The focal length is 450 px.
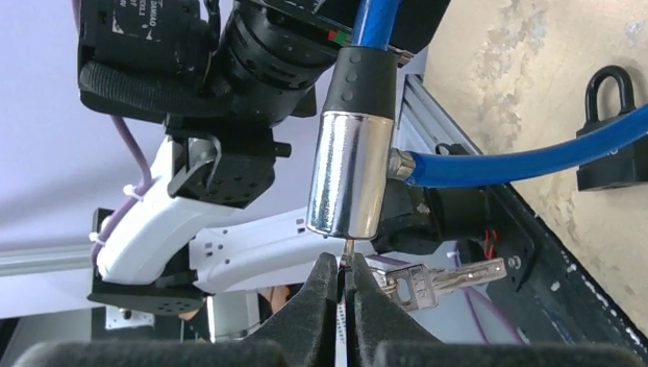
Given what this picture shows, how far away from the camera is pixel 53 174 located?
0.71m

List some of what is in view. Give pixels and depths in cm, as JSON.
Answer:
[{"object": "silver cylinder", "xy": [347, 169], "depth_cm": 12.8}, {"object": "key", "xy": [346, 264], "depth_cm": 12.7}]

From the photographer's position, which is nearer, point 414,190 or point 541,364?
point 541,364

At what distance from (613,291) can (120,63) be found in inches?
14.69

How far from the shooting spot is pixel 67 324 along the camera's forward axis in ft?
11.09

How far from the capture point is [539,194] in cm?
42.4

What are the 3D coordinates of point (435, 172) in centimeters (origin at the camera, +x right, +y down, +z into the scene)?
(3.7, -0.3, 14.7)

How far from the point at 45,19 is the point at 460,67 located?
0.52 meters

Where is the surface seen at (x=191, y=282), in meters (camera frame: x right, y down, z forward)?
(-0.141, 0.105, 0.484)

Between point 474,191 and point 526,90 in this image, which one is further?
point 474,191

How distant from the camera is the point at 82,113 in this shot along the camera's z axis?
2.162ft

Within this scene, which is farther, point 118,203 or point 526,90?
point 118,203

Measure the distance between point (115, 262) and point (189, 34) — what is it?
0.27 meters

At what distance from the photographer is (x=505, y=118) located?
0.47 meters

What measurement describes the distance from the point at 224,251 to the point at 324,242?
0.11 metres

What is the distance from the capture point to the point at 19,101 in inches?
25.00

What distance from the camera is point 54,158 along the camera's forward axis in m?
0.69

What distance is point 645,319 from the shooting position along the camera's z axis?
309 millimetres
